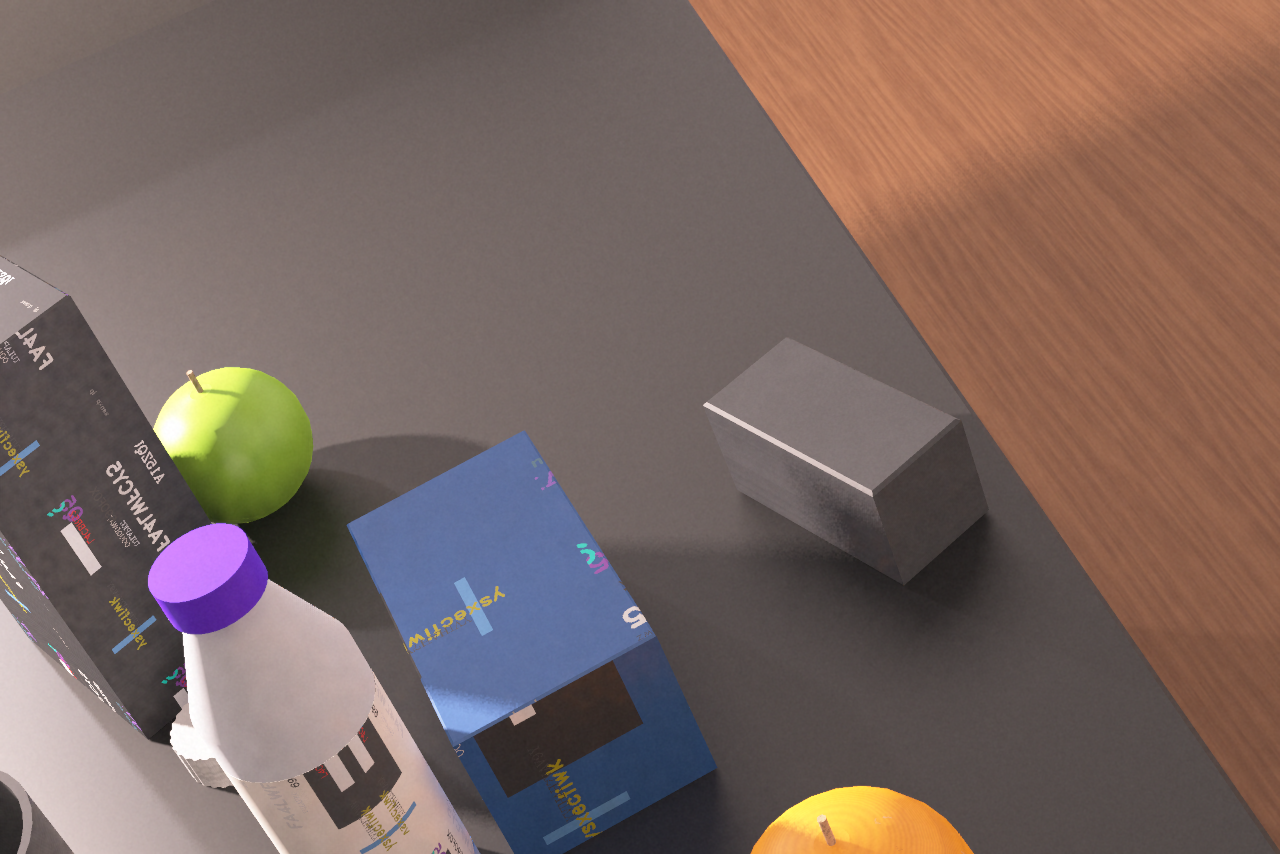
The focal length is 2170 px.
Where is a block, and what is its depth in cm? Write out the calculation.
Pixel: (848, 458)
Endpoints: (727, 385), (970, 524)
Size in the image = √((970 - 727)² + (524 - 385)²) = 280 px
Physical size ≈ 9.9 cm
Depth = focal length · physical size / size in the image = 2170 · 9.9 / 280 = 76.7 cm
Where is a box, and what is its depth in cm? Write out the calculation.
Pixel: (531, 650)
Endpoints: (431, 701), (630, 595)
Size in the image = √((630 - 431)² + (701 - 595)²) = 225 px
Physical size ≈ 6.9 cm
Depth = focal length · physical size / size in the image = 2170 · 6.9 / 225 = 66.5 cm
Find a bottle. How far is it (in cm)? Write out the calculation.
Pixel: (296, 710)
Endpoints: (218, 762), (371, 670)
Size in the image = √((371 - 218)² + (762 - 670)²) = 179 px
Physical size ≈ 5.0 cm
Depth = focal length · physical size / size in the image = 2170 · 5.0 / 179 = 60.6 cm
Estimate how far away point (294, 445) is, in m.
0.851
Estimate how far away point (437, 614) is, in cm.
69.5
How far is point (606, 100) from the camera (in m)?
1.035
